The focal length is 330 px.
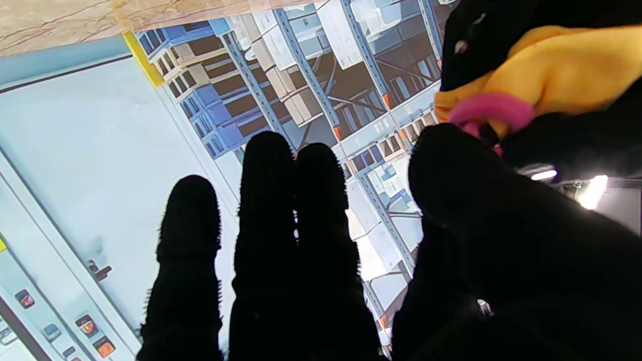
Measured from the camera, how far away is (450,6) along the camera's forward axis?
788 mm

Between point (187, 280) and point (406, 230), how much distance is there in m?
0.553

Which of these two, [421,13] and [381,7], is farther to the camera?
[421,13]

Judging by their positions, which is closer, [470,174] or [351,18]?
[470,174]

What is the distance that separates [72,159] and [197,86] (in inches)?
6.41

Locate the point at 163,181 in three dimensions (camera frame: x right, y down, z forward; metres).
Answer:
(-0.187, 0.001, 0.399)

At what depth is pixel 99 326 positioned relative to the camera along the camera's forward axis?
0.354 meters

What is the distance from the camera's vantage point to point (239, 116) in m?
0.458

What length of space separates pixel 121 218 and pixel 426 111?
57.4cm

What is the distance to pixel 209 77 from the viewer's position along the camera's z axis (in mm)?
439

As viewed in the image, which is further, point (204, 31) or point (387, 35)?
point (387, 35)

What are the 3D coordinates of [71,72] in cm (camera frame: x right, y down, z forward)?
(-26.9, -11.6, 35.7)

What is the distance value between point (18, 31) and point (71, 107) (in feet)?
0.298

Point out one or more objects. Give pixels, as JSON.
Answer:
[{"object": "pink band", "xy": [490, 110]}]

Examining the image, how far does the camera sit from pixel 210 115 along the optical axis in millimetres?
436

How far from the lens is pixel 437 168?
83mm

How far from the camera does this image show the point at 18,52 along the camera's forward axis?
0.320 metres

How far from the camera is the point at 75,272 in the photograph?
348 millimetres
